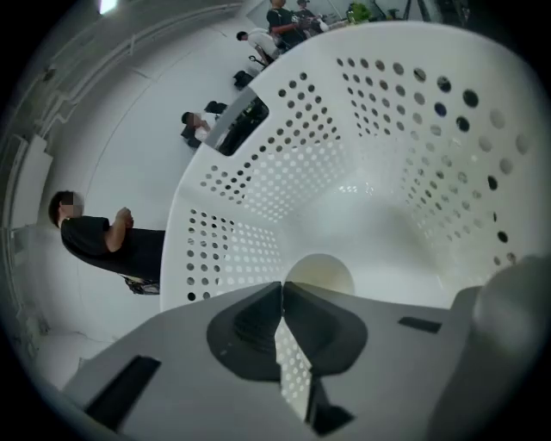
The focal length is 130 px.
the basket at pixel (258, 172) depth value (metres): 0.185
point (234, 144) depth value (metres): 1.615
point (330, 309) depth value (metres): 0.063
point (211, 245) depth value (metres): 0.156
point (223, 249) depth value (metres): 0.168
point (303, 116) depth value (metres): 0.135
